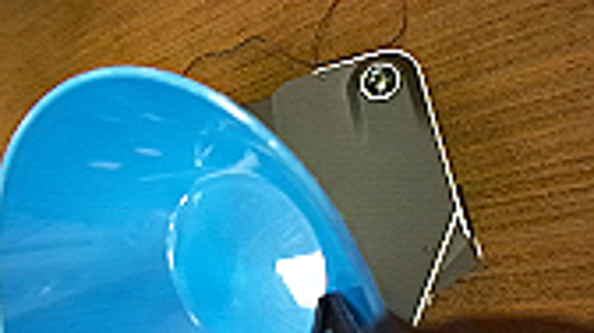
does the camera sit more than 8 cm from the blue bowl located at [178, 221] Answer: Yes.
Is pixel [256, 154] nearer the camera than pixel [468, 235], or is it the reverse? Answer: Pixel [256, 154].
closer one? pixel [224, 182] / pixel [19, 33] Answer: Pixel [224, 182].
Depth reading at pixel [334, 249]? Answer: Approx. 13.0 cm.
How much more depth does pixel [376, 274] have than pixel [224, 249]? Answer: Approx. 23.1 cm.
